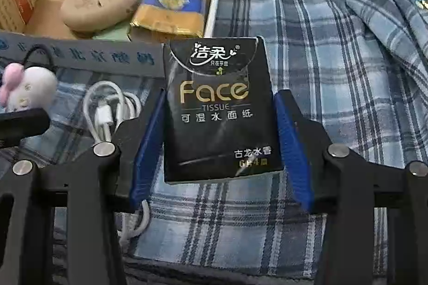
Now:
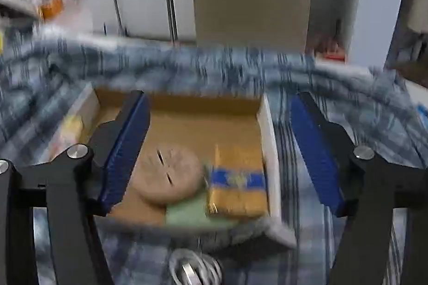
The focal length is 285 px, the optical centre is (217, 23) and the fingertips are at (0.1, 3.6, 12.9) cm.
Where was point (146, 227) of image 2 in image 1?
[59, 43]
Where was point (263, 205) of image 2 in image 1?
[198, 30]
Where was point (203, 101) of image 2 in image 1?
out of view
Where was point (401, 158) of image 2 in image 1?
[375, 5]
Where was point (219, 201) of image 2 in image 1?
[144, 17]
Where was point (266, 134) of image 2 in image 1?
out of view
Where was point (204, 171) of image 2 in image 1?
out of view
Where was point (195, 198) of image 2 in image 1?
[123, 25]
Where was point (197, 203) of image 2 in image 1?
[123, 28]
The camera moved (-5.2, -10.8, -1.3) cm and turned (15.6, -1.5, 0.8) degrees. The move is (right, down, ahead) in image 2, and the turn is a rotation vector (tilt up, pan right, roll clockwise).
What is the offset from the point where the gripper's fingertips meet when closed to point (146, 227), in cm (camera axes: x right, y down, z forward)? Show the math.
In image 1: (59, 43)
Lens distortion: too large to triangulate
Depth ≈ 19.5 cm
Right of the camera ≈ -6.2 cm
Down from the camera ≈ 17.9 cm
Offset = (right, down, depth) − fingertips = (-6.2, 17.9, 19.5) − (0.1, 3.6, 12.9) = (-6.3, 14.3, 6.6) cm
If I closed now, would that point be between the fingertips? no
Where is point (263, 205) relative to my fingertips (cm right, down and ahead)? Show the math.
In image 1: (198, 30)
Lens distortion: too large to triangulate
Depth ≈ 22.1 cm
Right of the camera ≈ 4.3 cm
Down from the camera ≈ 16.9 cm
Offset = (right, down, depth) − fingertips = (4.3, 16.9, 22.1) − (0.1, 3.6, 12.9) = (4.2, 13.3, 9.2) cm
If I closed now, would that point be between the fingertips? no
